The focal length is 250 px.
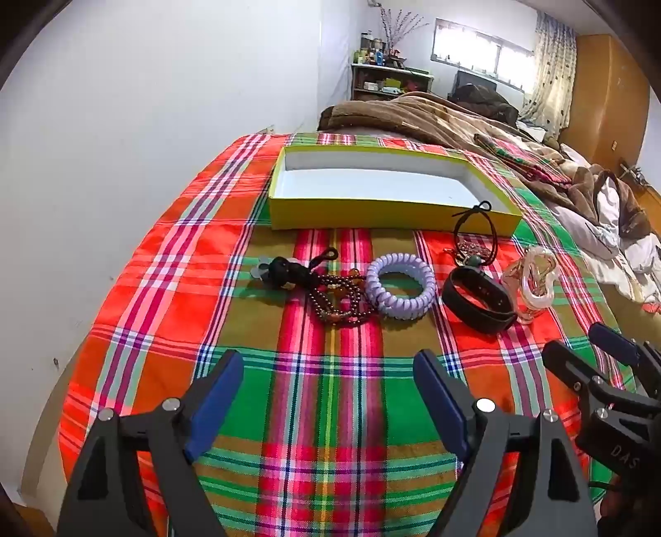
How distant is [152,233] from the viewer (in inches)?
8.84

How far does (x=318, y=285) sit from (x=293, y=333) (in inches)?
1.60

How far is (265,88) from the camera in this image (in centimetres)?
96.7

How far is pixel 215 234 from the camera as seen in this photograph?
0.736 feet

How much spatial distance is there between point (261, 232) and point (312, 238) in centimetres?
4.9

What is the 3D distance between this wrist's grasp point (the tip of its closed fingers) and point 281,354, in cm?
3.5

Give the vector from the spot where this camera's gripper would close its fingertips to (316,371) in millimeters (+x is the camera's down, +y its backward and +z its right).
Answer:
(17, -14, -6)

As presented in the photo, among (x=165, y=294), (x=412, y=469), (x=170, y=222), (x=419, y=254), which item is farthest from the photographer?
(x=170, y=222)

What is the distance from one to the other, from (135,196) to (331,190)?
0.76 meters

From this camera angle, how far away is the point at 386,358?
0.496 feet

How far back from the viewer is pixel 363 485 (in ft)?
0.33

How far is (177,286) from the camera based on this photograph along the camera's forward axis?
7.20 inches

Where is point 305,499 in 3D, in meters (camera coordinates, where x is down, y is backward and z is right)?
(0.109, -0.094, -0.010)

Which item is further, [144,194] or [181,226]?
[144,194]

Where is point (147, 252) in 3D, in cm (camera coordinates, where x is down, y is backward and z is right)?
(-3.1, -20.7, -17.9)

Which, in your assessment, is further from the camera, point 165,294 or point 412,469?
point 165,294

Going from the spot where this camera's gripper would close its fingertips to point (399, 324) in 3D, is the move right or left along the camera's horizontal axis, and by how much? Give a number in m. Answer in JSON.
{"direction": "right", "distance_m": 0.050}

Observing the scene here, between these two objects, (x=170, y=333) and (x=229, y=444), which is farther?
(x=170, y=333)

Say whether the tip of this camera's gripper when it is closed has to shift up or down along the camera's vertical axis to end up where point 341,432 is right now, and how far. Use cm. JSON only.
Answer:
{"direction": "down", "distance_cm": 4.5}

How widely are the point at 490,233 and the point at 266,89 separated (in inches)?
50.45

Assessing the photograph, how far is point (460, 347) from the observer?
6.04 inches

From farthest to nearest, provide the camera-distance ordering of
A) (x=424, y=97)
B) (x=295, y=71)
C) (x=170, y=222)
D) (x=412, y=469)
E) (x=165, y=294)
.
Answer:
(x=424, y=97) → (x=295, y=71) → (x=170, y=222) → (x=165, y=294) → (x=412, y=469)

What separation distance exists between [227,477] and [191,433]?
0.227ft

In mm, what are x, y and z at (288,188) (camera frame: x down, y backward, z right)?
(-112, -281, -44)

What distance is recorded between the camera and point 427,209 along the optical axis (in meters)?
0.21

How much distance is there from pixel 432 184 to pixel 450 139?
42.2 centimetres

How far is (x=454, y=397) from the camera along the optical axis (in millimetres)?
74
